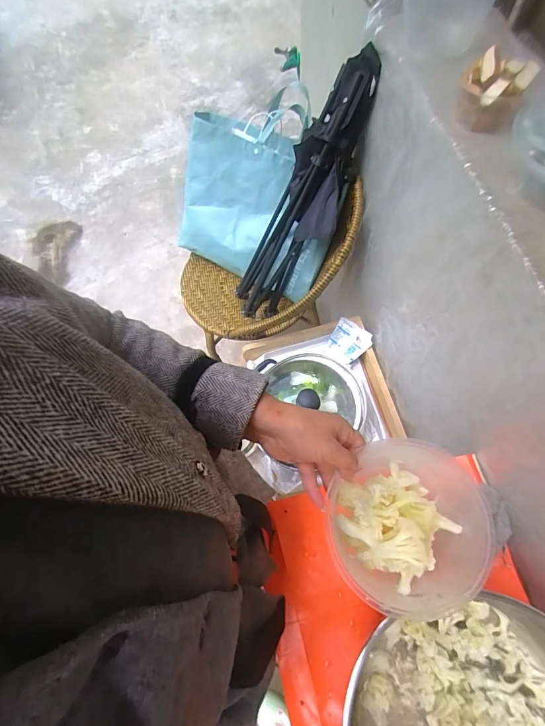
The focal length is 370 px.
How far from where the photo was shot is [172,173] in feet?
6.968

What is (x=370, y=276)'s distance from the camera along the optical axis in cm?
91.9

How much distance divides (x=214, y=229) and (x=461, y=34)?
0.740 m

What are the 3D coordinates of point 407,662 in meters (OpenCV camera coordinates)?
(0.175, 0.390, 0.483)

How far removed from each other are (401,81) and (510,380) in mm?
545

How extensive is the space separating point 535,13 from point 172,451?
889 millimetres

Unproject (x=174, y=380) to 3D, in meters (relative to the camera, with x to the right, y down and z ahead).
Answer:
(-0.100, 0.018, 0.379)

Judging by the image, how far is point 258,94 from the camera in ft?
7.859

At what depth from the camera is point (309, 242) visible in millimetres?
1061

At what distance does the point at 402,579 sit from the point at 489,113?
24.35 inches

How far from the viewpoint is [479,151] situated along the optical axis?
516mm

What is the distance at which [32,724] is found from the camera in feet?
0.420

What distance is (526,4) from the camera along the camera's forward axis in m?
0.602

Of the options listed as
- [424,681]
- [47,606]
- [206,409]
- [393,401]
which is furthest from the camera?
[393,401]

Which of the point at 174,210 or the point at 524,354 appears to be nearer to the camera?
the point at 524,354

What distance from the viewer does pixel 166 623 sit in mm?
185

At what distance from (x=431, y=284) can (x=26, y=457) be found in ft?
2.227

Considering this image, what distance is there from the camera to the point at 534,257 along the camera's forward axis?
1.496 feet

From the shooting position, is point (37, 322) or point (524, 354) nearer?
point (37, 322)

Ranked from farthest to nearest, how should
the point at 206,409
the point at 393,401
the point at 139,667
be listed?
the point at 393,401
the point at 206,409
the point at 139,667

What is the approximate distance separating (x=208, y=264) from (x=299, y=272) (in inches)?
14.36

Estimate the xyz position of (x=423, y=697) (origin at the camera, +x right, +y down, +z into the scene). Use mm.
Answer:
(186, 412, 456)

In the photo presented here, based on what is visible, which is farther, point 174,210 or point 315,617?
point 174,210
